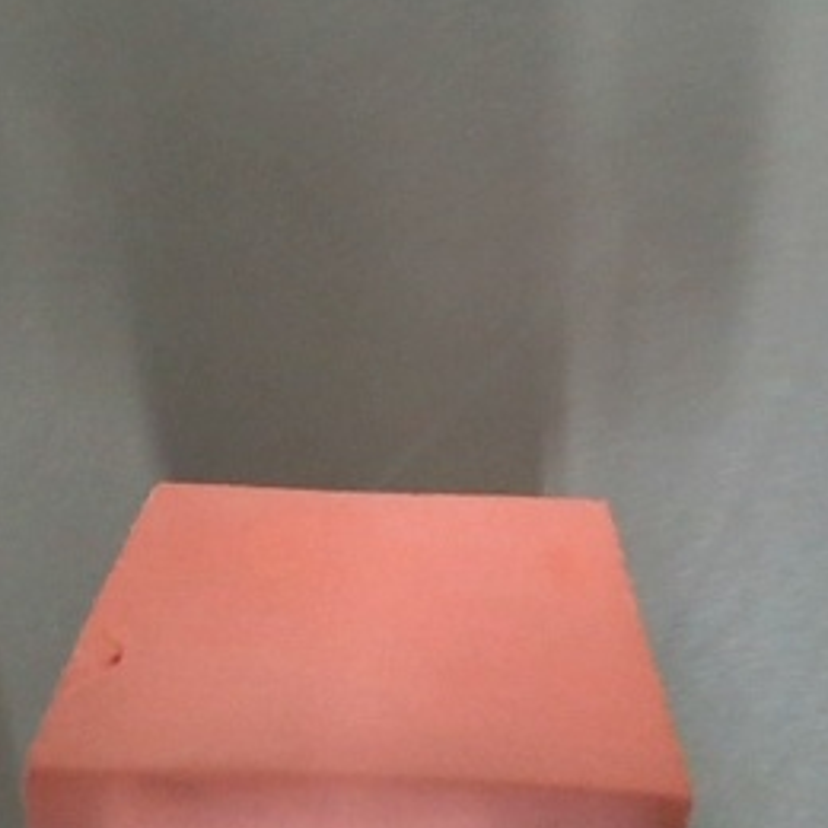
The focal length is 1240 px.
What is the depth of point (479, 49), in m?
0.195
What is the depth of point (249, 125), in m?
0.203
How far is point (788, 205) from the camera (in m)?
0.196
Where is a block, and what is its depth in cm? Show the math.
Location: (358, 775)
Opposite edges: (30, 821), (683, 821)
Apparent span = 683 - 30 = 653 px
Actual span ≈ 5.9 cm
Depth = focal length × actual span / apparent span = 1240 × 5.9 / 653 = 11.2 cm
